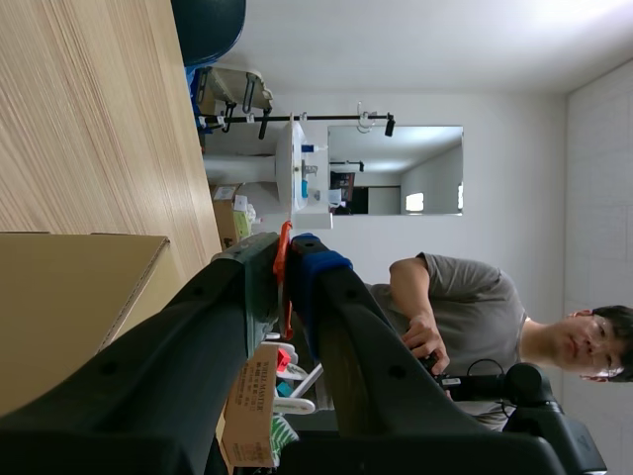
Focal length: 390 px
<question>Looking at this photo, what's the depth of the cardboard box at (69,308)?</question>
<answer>Around 14.7 centimeters.</answer>
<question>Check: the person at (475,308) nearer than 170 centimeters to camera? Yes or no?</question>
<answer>yes</answer>
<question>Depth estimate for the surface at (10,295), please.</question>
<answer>Maybe 15.2 centimeters.</answer>
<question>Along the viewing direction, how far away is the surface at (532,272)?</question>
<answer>Roughly 261.1 centimeters from the viewpoint.</answer>
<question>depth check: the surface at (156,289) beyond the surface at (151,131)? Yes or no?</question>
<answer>no</answer>
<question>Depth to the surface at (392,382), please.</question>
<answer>Depth: 6.4 centimeters.</answer>
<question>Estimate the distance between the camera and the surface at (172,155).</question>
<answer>44.4 centimeters or so.</answer>
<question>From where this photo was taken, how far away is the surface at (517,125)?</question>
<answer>Roughly 252.7 centimeters from the viewpoint.</answer>
